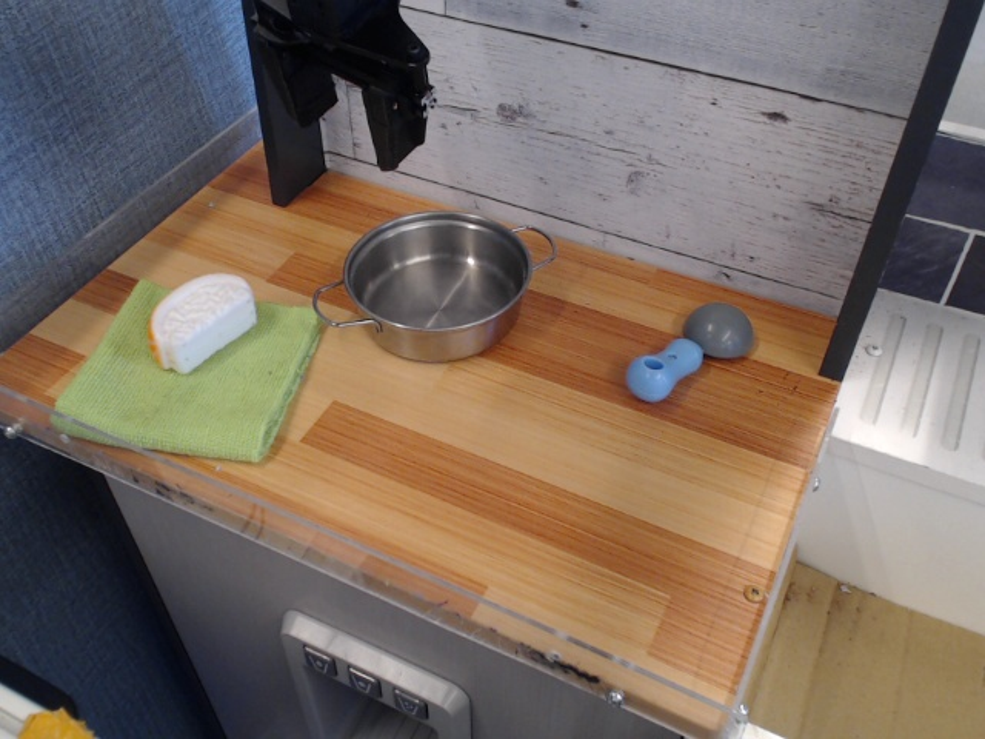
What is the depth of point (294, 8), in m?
0.394
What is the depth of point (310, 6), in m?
0.386
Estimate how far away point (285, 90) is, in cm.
44.3
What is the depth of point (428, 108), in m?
0.407
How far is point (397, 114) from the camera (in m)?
0.408
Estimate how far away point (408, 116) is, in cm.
41.5
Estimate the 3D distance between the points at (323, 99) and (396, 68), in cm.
8.9
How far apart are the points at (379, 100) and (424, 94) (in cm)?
1.9
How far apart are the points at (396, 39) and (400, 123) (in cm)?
3.6
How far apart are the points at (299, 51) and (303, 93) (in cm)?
2.6
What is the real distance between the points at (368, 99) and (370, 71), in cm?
1.6
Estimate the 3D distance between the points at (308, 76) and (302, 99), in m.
0.011
